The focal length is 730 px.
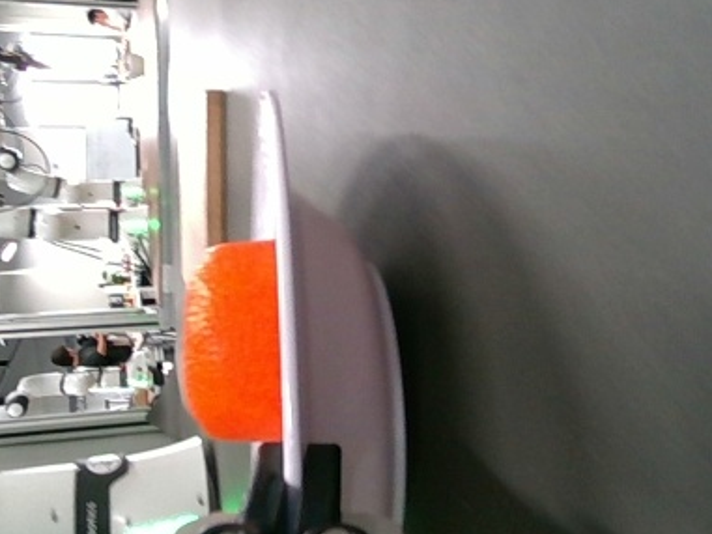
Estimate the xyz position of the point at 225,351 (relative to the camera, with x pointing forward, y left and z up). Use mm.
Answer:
(200, 36, -23)

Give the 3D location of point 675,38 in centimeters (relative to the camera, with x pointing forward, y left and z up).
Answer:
(11.9, -5.2, 3.8)

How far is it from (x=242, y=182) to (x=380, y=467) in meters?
0.40

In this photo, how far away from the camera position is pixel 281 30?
0.40m

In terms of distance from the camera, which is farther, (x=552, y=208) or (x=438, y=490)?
(x=438, y=490)

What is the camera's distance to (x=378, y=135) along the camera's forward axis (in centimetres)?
25.3

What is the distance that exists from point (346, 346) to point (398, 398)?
0.02 m

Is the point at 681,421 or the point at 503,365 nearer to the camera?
the point at 681,421

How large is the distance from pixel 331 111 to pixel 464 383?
15.4 centimetres

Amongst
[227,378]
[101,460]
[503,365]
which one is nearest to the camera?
[503,365]

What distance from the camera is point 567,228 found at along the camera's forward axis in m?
0.15

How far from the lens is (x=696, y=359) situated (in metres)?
0.12

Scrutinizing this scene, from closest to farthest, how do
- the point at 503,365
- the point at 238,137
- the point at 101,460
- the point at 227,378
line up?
the point at 503,365, the point at 227,378, the point at 238,137, the point at 101,460

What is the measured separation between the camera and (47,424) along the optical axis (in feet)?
4.55

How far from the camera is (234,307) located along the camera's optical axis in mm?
202

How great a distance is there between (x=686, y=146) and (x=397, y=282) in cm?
13.3

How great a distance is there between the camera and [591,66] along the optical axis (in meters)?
0.14

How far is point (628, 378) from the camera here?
0.437 ft

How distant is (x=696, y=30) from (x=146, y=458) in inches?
31.75

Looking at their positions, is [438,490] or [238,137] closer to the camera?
[438,490]

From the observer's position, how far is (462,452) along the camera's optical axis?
7.82 inches

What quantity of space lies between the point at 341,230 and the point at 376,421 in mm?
55

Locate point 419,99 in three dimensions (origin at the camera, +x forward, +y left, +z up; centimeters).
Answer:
(21.8, -1.9, 5.1)
